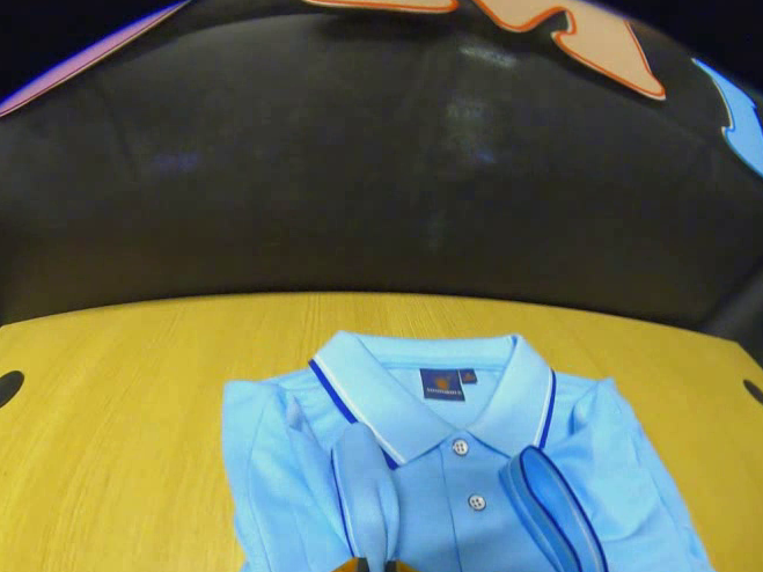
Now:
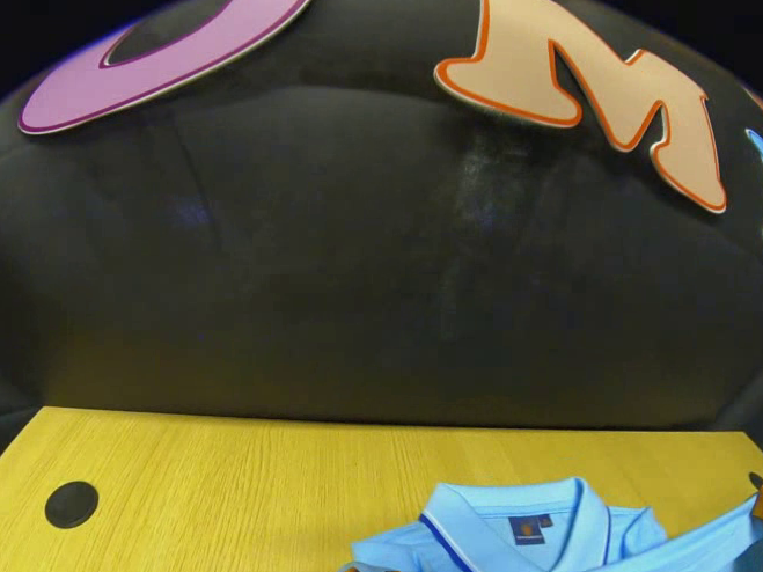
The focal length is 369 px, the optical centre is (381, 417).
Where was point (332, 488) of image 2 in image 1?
[230, 347]
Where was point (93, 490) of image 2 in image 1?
[21, 375]
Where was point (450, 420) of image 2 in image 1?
[371, 286]
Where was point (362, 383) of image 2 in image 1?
[267, 248]
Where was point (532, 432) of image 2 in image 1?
[471, 303]
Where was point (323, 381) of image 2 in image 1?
[229, 249]
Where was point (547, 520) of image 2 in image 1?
[470, 375]
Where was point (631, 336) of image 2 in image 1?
[568, 192]
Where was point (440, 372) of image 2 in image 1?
[346, 229]
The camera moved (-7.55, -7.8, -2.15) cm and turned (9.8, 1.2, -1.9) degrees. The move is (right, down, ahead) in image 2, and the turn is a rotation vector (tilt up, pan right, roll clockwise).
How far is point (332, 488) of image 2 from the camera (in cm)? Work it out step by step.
Match in image 1: (230, 347)
Lens distortion: too large to triangulate
Depth ≈ 27.1 cm
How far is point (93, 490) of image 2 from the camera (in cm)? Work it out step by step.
Match in image 1: (21, 375)
Lens distortion: too large to triangulate
Depth ≈ 22.4 cm
